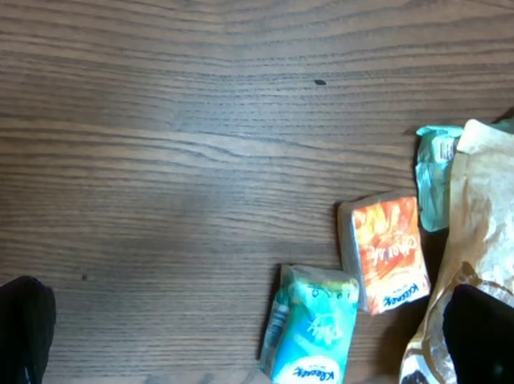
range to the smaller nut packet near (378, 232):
28 cm
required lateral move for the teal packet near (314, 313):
Right
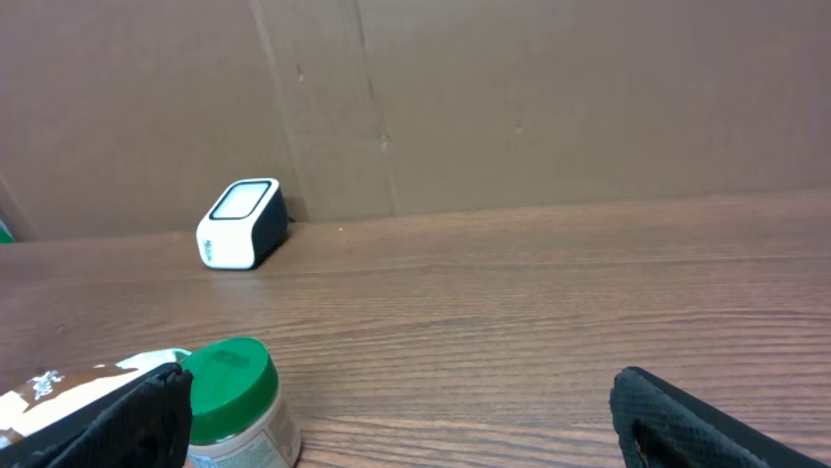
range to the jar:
24 cm
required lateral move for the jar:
Left
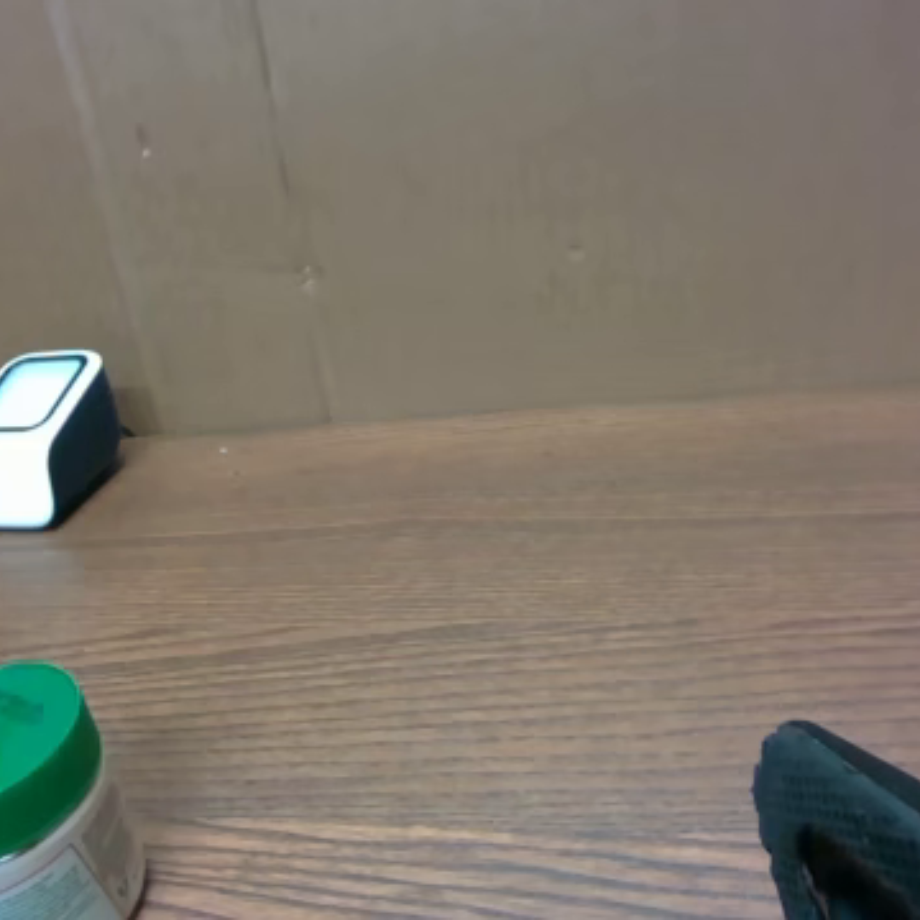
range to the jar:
24 cm
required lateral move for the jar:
Left
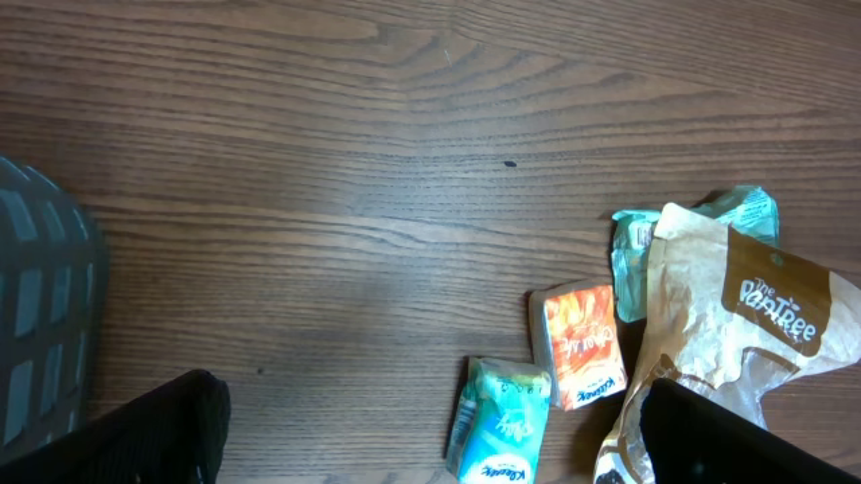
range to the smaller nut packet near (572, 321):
28 cm
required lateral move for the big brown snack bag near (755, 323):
Right
